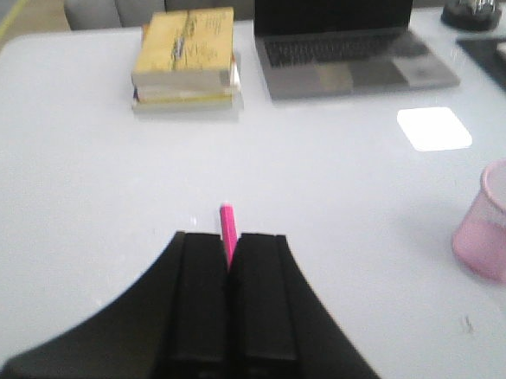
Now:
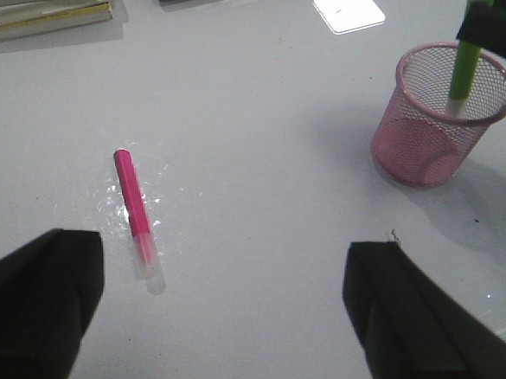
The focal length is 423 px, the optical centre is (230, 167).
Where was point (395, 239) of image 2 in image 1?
[469, 327]
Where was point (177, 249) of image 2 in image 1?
hidden
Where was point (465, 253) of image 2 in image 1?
out of view
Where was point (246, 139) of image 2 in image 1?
[334, 216]
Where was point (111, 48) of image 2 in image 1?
[227, 129]
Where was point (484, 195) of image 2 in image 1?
out of view
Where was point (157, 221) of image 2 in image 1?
hidden
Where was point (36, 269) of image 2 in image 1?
on the gripper
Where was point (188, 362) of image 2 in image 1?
out of view
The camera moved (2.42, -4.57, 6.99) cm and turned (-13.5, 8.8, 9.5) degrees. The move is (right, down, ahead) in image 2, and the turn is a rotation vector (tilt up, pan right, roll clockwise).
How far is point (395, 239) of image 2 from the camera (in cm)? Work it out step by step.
Match in image 1: (469, 327)
Lens distortion: small
With the camera's turn undone = (469, 327) rotated by (13.5, -8.8, -9.5) degrees = (393, 183)
Disparity in y = 183 - 239 = -56 px
Pixels from centre = 183 - 167 = 16 px
Depth = (focal length × move down - pixels from centre × move ahead) / disparity = (423 × (-4.57) - 16 × 6.99) / (-56) = (-1933.11 - 111.84) / (-56) = -2044.95 / (-56) = 36.5 cm
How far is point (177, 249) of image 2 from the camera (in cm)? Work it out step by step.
Match in image 1: hidden, so can't triangulate
Depth ≈ 36.3 cm
